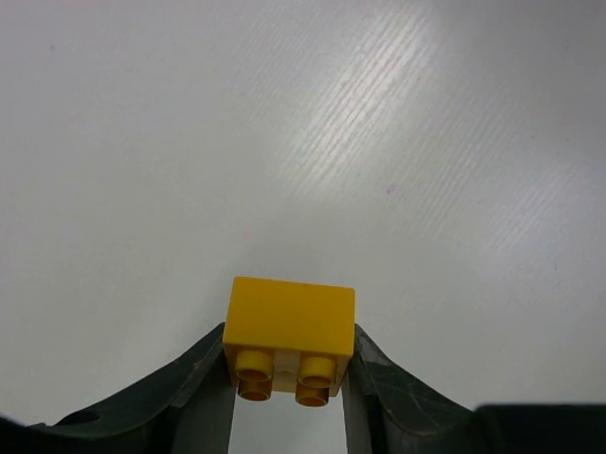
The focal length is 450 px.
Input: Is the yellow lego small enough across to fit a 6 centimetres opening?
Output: yep
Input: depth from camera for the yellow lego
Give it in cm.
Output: I'd estimate 10.7 centimetres.
